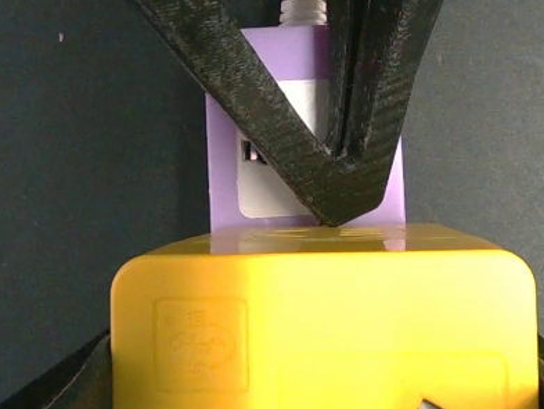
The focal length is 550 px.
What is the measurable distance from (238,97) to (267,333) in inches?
1.61

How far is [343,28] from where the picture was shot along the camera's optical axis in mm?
113

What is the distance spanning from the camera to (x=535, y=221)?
6.15 inches

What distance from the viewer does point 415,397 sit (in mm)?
81

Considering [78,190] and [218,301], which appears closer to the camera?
[218,301]

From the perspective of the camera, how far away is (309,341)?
0.075 metres

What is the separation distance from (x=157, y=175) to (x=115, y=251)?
0.027 metres

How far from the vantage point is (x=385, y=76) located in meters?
0.106

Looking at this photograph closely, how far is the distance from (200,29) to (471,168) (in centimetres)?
10.5

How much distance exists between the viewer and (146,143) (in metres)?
0.171

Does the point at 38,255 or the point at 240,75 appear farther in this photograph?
the point at 38,255

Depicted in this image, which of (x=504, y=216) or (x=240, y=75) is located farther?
(x=504, y=216)

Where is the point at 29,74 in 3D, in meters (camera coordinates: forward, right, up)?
(0.175, -0.076, 0.041)

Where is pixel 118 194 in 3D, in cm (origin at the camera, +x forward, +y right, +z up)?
(17.3, -4.7, 0.3)

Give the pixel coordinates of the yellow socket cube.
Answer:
(323, 358)

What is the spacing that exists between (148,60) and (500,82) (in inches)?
4.25

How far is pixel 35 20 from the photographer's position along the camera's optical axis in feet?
0.570

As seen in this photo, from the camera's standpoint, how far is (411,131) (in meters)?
0.160
